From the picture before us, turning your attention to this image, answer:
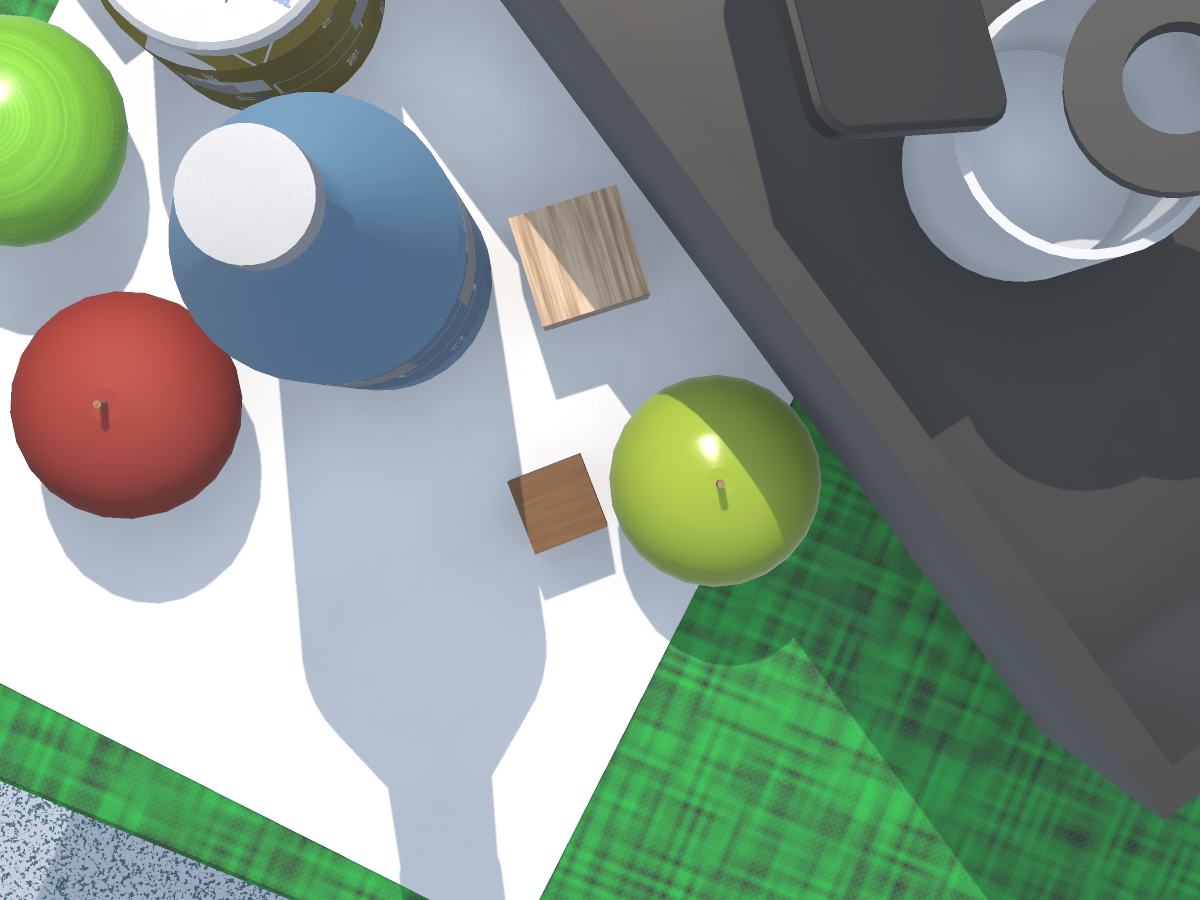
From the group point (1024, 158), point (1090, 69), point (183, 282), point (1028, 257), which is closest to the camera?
point (183, 282)

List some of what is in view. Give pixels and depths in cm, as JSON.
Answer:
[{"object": "block", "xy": [557, 503], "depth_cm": 75.3}]

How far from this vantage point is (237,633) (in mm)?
779

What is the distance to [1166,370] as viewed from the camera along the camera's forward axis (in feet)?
2.54

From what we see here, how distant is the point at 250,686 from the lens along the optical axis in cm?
78.0

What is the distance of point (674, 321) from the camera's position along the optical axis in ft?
2.55

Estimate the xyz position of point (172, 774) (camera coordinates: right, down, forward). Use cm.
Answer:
(-14.8, 11.2, 78.1)

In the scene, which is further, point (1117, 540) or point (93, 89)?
point (1117, 540)

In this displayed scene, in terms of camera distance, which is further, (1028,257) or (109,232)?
(109,232)

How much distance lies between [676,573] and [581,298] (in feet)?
0.31

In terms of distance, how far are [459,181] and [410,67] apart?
0.139ft

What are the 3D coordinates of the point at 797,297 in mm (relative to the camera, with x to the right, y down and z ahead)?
(53, -41, 608)

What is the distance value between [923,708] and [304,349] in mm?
302

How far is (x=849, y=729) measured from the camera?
0.78m

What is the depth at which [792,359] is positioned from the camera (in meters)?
0.69

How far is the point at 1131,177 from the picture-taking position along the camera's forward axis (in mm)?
646

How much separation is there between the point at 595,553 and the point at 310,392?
11.3 cm

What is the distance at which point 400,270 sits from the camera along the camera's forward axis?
566mm
